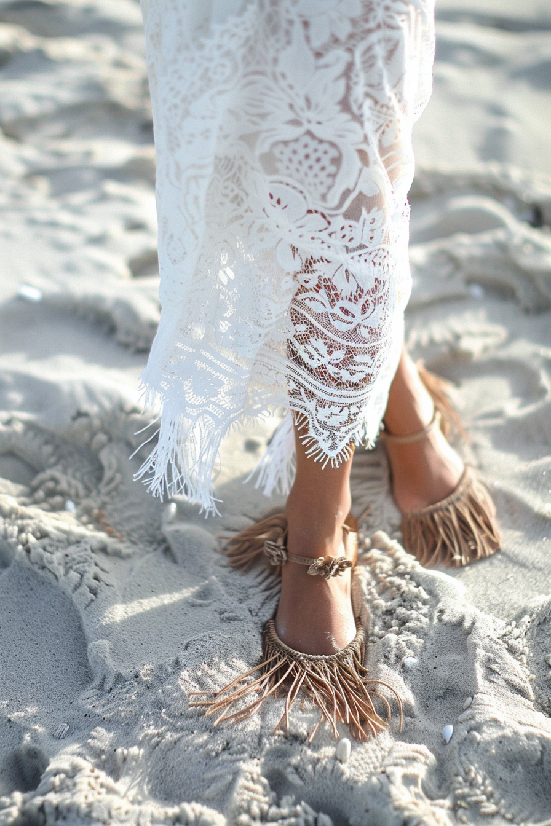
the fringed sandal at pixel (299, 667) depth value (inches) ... 31
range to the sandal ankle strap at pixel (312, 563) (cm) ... 83
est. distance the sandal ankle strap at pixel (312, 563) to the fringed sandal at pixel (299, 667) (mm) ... 94
